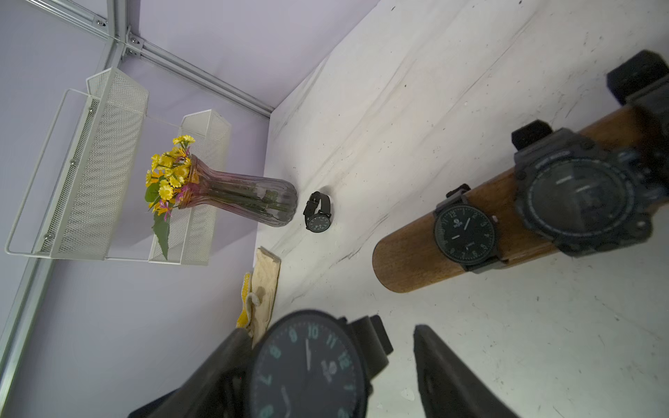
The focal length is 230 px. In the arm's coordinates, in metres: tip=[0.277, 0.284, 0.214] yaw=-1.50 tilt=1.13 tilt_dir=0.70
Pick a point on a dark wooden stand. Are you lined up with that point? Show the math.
Dark wooden stand: pixel (409, 263)
Spot straight below the gripper: (502, 317)
Offset right in the image: about -0.034 m
Offset up in the image: about 0.041 m
Image right, in the arm's axes = (cos(yaw), sin(yaw)) = (cos(-1.50), sin(-1.50)) = (0.071, -0.997)
Image up, in the arm's axes = (-sin(yaw), cos(yaw)) = (0.997, 0.071)
Move = offset right * image right + offset up * image up = -0.034 * (0.071, -0.997) + 0.041 * (0.997, 0.071) = (0.038, 0.037) m
Goal = tip + move = (0.277, 0.284) + (0.038, 0.037) = (0.315, 0.321) m
Distance to move = sqrt(0.038^2 + 0.037^2) = 0.053 m
Lined up (within 0.02 m)? 0.053 >= 0.02, so no
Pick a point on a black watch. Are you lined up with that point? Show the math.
Black watch: pixel (589, 190)
Spot straight below the gripper: (502, 317)
Offset right in the image: about 0.081 m
Offset up in the image: about 0.062 m
Image right, in the arm's axes = (cos(yaw), sin(yaw)) = (cos(-1.50), sin(-1.50)) = (0.071, -0.997)
Image up, in the arm's axes = (-sin(yaw), cos(yaw)) = (0.997, 0.071)
Move = offset right * image right + offset up * image up = 0.081 * (0.071, -0.997) + 0.062 * (0.997, 0.071) = (0.068, -0.076) m
Goal = tip + move = (0.277, 0.284) + (0.068, -0.076) = (0.345, 0.208) m
Distance to move = sqrt(0.068^2 + (-0.076)^2) = 0.102 m
Lined up (within 0.02 m)? 0.102 >= 0.02, so no
